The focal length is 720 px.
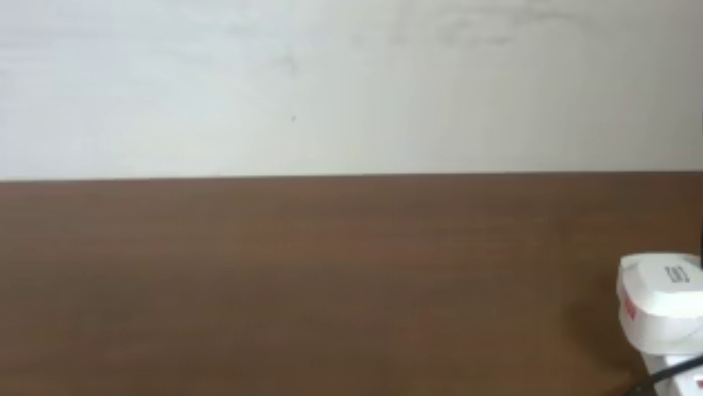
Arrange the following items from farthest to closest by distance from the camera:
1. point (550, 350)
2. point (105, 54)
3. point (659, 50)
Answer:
1. point (105, 54)
2. point (659, 50)
3. point (550, 350)

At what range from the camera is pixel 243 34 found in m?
0.593

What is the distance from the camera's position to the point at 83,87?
62.2 centimetres

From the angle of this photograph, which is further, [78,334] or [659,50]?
[659,50]

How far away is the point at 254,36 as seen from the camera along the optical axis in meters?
0.593

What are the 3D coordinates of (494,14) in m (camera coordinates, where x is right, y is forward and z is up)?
(0.113, 0.567, 0.143)

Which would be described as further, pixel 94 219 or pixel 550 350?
pixel 94 219

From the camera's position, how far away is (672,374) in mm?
328

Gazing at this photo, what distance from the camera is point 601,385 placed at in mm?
362

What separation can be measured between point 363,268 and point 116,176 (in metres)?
0.274

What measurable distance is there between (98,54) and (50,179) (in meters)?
0.126

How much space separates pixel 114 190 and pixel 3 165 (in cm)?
10.2

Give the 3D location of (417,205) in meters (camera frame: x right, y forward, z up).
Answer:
(0.054, 0.574, -0.007)

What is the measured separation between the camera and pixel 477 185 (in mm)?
603

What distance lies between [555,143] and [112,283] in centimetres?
36.4

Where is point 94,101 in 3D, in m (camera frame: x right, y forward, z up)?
(-0.208, 0.625, 0.078)

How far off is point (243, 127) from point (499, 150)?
217mm

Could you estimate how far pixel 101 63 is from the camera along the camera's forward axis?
0.612 metres

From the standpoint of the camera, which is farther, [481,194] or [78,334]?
[481,194]

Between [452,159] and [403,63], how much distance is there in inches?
3.61

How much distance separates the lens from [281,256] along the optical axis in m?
0.512

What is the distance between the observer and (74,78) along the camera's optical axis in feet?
2.033

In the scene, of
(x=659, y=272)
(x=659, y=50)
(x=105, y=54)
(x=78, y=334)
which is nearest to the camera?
(x=659, y=272)
